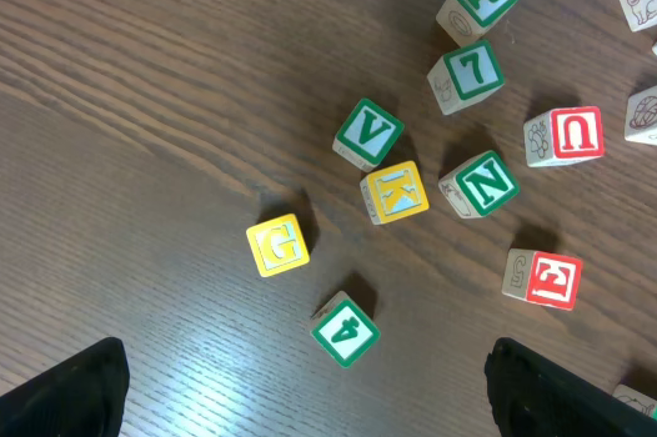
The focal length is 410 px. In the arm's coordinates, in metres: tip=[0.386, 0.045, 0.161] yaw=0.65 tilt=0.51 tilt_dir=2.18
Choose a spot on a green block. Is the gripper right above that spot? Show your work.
Green block: pixel (485, 180)
Spot straight below the gripper: (296, 286)
Gap right in the picture ≈ 0.109 m
Gap up in the picture ≈ 0.065 m
Picture right, in the arm's axes = (cos(yaw), sin(yaw)) = (cos(0.65), sin(0.65)) = (0.796, 0.605)
Picture up, in the arm's axes = (-sin(yaw), cos(yaw)) = (-0.605, 0.796)
Move = gap right × picture right + gap up × picture up = 0.109 × (0.796, 0.605) + 0.065 × (-0.605, 0.796) = (0.047, 0.118) m
Target = tip + move = (0.386, 0.045) + (0.047, 0.118) = (0.433, 0.163) m
Distance to move = √(0.047² + 0.118²) = 0.127 m
Lined up (within 0.02 m)? 0.127 ≥ 0.02, so no
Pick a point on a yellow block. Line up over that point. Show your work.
Yellow block: pixel (277, 244)
Spot straight below the gripper: (296, 286)
Gap right in the picture ≈ -0.012 m
Gap up in the picture ≈ 0.028 m
Picture right, in the arm's axes = (cos(yaw), sin(yaw)) = (cos(0.65), sin(0.65)) = (0.796, 0.605)
Picture up, in the arm's axes = (-sin(yaw), cos(yaw)) = (-0.605, 0.796)
Move = gap right × picture right + gap up × picture up = -0.012 × (0.796, 0.605) + 0.028 × (-0.605, 0.796) = (-0.026, 0.015) m
Target = tip + move = (0.386, 0.045) + (-0.026, 0.015) = (0.360, 0.060) m
Distance to move = √((-0.026)² + 0.015²) = 0.030 m
Lined up before moving (within 0.02 m)? 0.030 ≥ 0.02, so no
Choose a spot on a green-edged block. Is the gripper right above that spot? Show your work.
Green-edged block: pixel (346, 335)
Spot straight below the gripper: (296, 286)
Gap right in the picture ≈ 0.029 m
Gap up in the picture ≈ -0.025 m
Picture right, in the arm's axes = (cos(yaw), sin(yaw)) = (cos(0.65), sin(0.65)) = (0.796, 0.605)
Picture up, in the arm's axes = (-sin(yaw), cos(yaw)) = (-0.605, 0.796)
Move = gap right × picture right + gap up × picture up = 0.029 × (0.796, 0.605) + (-0.025) × (-0.605, 0.796) = (0.038, -0.002) m
Target = tip + move = (0.386, 0.045) + (0.038, -0.002) = (0.424, 0.043) m
Distance to move = √(0.038² + (-0.002)²) = 0.038 m
Lined up (within 0.02 m)? 0.038 ≥ 0.02, so no
